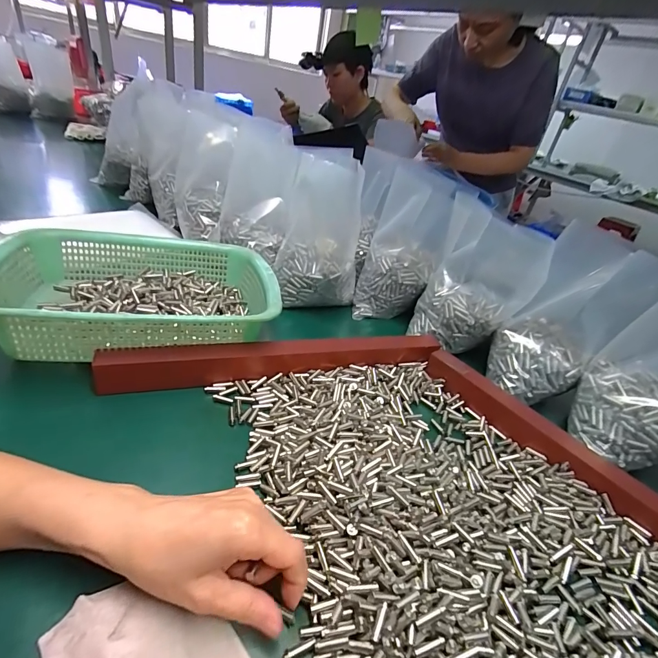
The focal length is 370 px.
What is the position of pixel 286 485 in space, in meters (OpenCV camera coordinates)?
(-0.034, 0.127, 0.300)

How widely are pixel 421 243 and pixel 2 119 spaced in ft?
4.731

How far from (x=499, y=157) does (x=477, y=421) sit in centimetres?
101.2

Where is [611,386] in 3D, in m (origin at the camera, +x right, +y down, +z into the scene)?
(0.303, 0.062, 0.396)

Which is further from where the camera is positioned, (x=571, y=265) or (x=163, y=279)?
(x=163, y=279)

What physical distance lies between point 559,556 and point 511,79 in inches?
44.87

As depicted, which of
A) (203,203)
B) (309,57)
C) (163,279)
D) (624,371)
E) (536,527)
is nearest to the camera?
(536,527)

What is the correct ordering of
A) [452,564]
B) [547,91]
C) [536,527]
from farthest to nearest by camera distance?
[547,91] > [536,527] > [452,564]

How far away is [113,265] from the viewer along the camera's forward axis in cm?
51.1

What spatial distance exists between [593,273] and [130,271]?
1.912 feet

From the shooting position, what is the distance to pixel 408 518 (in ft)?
0.928

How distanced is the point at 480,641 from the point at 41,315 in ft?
1.350

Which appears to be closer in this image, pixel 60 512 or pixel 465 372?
pixel 60 512

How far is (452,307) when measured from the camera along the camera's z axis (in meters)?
0.499

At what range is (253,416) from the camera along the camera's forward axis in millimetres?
371

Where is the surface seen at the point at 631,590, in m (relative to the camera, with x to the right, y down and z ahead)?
(0.239, 0.207, 0.292)

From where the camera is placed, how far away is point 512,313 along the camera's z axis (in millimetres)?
477

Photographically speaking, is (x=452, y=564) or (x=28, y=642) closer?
(x=28, y=642)

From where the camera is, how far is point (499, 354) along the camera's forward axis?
474 mm

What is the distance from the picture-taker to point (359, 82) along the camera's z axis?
140.3 centimetres

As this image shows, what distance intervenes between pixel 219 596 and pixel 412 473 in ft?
0.605

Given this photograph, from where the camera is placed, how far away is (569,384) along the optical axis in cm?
43.7

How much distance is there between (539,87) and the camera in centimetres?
99.4
